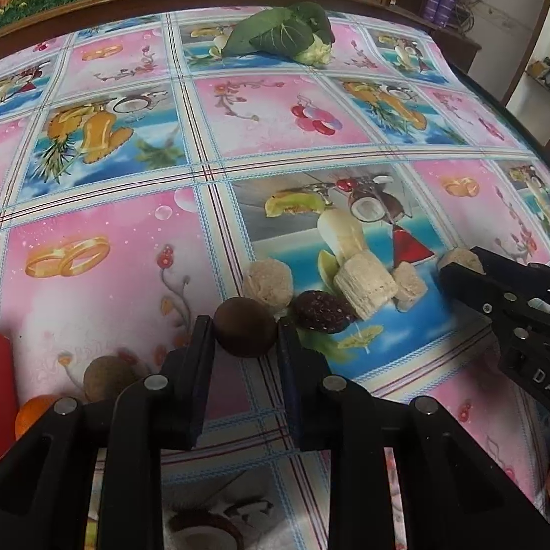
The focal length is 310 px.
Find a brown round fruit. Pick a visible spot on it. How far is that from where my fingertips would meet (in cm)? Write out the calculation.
Where the fingertips would meet: pixel (245, 325), depth ≈ 13.1 cm
Brown round fruit: pixel (244, 325), depth ≈ 11.0 cm
Forward = object depth - fingertip depth = 11.0 - 13.1 = -2.1 cm
Right of the fingertips ≈ 0.0 cm
Down from the fingertips ≈ -0.5 cm
Total distance = √(forward² + right² + down²) = √((-2.1)² + 0.0² + (-0.5)²) = 2.2 cm
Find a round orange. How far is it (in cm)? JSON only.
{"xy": [37, 406], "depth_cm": 9.0}
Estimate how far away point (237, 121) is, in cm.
22.0
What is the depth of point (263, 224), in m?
0.165
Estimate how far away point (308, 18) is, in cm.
26.4
